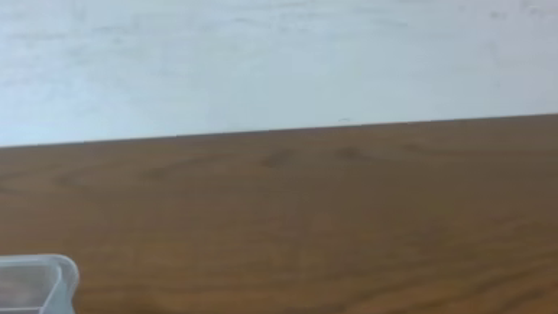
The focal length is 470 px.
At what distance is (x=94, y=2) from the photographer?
0.545 m

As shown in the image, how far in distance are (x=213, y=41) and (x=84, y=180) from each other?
0.221 meters

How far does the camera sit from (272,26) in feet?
1.854

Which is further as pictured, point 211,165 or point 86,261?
point 211,165

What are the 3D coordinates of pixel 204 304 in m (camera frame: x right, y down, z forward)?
(-0.055, 0.110, 0.340)

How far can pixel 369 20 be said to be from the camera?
568mm

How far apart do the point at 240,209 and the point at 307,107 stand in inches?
8.09

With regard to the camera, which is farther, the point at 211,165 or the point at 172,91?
the point at 172,91

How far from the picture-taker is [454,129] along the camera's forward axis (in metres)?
0.601

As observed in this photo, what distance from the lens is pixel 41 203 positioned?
48.3 cm

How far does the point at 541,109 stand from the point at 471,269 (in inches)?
14.07

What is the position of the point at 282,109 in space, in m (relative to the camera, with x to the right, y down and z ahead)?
(0.004, -0.060, 0.611)

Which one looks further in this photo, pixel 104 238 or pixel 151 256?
pixel 104 238

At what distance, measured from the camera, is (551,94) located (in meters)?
0.618

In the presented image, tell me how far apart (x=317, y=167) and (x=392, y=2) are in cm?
21.1

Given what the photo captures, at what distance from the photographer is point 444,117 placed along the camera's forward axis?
62.7 cm

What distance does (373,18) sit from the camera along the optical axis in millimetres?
566

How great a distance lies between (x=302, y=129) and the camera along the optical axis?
624 millimetres

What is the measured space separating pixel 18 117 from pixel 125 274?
347 millimetres

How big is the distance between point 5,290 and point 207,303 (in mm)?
140

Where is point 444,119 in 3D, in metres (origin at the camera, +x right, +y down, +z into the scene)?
(0.217, -0.048, 0.628)

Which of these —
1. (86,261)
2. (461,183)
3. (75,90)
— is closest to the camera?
(86,261)

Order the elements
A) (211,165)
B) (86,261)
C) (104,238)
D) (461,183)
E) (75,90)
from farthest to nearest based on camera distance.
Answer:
(75,90) → (211,165) → (461,183) → (104,238) → (86,261)
